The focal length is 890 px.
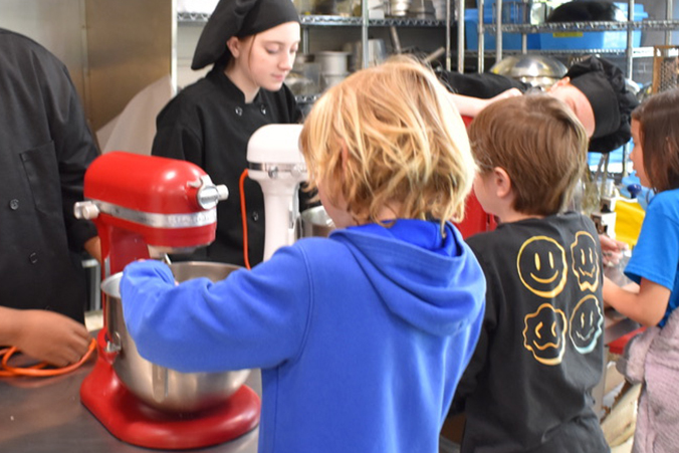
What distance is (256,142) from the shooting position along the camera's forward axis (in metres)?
1.56

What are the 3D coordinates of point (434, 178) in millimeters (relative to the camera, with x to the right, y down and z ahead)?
(117, -60, 1112)

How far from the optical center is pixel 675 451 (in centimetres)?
199

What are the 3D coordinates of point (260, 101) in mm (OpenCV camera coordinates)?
(-201, -317, 2267)

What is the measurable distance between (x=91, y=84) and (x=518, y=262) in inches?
81.8

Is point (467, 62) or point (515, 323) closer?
point (515, 323)

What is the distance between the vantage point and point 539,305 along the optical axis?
1.50m

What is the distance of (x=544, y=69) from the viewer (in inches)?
118

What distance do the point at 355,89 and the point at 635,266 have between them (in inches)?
44.0

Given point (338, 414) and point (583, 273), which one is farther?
point (583, 273)

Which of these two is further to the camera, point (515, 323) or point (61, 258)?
point (61, 258)

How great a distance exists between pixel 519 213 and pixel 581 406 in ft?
1.16

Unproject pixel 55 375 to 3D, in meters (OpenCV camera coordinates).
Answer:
(-0.50, 0.26, 1.55)

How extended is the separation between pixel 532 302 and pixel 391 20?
304 centimetres

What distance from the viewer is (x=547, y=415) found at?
4.96ft

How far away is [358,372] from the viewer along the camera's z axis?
105 cm

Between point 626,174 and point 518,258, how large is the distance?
8.90 feet

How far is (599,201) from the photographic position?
2.57 m

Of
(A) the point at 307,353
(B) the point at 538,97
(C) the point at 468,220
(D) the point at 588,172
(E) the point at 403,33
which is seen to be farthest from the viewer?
(E) the point at 403,33

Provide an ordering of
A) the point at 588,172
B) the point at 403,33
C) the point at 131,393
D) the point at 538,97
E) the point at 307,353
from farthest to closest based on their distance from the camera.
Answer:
the point at 403,33 > the point at 588,172 > the point at 538,97 > the point at 131,393 > the point at 307,353

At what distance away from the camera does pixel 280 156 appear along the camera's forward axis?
4.99 ft

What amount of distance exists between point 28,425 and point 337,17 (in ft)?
9.79

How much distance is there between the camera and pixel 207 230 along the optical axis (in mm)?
1275
